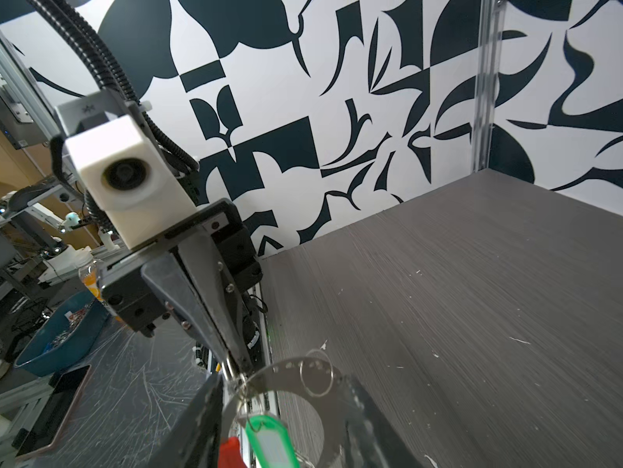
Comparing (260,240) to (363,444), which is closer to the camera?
(363,444)

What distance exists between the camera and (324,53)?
2.045 feet

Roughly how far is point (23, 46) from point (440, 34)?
0.910 m

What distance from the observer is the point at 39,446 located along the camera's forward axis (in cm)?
42.5

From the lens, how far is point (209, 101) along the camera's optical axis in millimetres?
593

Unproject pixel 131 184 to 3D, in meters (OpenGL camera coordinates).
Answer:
(-0.091, 0.023, -0.123)

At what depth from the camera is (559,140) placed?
2.154 feet

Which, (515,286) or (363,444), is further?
(515,286)

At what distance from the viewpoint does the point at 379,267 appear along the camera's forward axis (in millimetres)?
606

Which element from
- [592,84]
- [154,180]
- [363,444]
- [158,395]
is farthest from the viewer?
[592,84]

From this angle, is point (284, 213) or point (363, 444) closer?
point (363, 444)

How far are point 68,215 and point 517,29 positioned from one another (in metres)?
1.494

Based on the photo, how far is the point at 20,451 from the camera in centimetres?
42.4

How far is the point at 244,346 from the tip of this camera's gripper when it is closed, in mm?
53

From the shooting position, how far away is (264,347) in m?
0.506

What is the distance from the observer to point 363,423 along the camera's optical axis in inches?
2.79

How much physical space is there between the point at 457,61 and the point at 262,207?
621mm

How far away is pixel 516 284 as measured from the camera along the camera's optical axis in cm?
49.7

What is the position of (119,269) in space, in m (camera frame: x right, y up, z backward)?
(-0.121, -0.021, -0.151)

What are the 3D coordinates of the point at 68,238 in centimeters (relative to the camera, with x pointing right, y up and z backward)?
(-103.7, -1.7, -100.3)

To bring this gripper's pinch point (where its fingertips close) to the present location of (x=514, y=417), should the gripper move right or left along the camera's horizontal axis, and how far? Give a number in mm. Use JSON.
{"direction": "right", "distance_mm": 259}

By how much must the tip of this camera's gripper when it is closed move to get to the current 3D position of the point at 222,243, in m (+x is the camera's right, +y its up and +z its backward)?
(-0.056, 0.044, -0.096)

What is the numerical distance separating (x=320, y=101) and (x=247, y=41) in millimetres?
210

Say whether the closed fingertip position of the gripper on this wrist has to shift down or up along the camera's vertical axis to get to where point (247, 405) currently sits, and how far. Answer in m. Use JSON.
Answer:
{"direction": "down", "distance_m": 0.022}

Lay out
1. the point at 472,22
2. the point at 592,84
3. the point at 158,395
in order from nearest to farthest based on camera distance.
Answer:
the point at 158,395
the point at 592,84
the point at 472,22

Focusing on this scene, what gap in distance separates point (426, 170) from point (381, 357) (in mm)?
593

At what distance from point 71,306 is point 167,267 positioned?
0.851m
